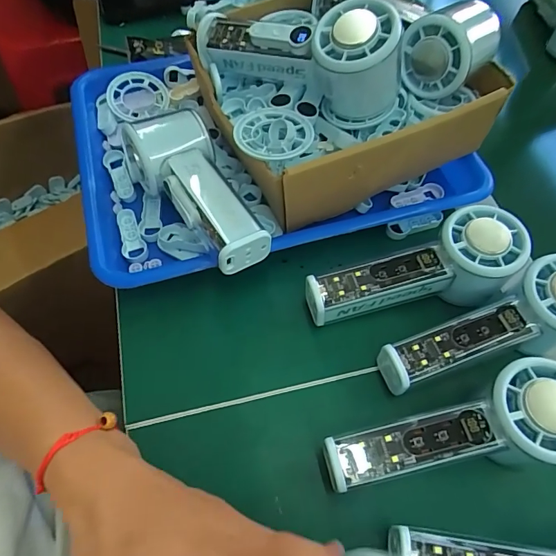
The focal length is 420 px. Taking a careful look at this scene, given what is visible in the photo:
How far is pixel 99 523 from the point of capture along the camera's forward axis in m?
0.196

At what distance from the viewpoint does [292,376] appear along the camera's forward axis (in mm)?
297

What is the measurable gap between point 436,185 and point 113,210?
280 millimetres

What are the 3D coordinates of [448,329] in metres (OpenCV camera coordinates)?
(0.112, 0.034, 0.274)

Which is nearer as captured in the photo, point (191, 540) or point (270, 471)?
point (191, 540)

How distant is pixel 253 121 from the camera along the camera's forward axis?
309 millimetres

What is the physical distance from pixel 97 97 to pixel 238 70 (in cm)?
16.0

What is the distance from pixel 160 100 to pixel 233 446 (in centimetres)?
33.7

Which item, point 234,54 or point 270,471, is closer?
point 270,471

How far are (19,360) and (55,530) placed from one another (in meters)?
0.124

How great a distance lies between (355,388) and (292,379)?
0.146 feet

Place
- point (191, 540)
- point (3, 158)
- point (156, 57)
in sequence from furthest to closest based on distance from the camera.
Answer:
1. point (3, 158)
2. point (156, 57)
3. point (191, 540)

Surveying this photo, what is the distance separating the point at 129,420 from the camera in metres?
0.278

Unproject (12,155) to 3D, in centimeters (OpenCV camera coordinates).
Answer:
(-48.2, -22.1, 75.4)

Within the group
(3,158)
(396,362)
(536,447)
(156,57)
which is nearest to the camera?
(536,447)

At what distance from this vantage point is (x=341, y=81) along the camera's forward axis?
0.315 metres

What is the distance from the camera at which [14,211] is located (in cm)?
80.8

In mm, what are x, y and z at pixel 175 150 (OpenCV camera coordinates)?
(-80, -100, 326)

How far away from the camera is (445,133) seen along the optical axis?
30.5cm

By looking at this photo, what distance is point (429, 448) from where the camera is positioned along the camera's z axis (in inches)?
9.42

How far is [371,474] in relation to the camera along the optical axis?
9.29 inches

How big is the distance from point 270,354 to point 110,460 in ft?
0.413

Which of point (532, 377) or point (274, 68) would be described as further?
point (274, 68)
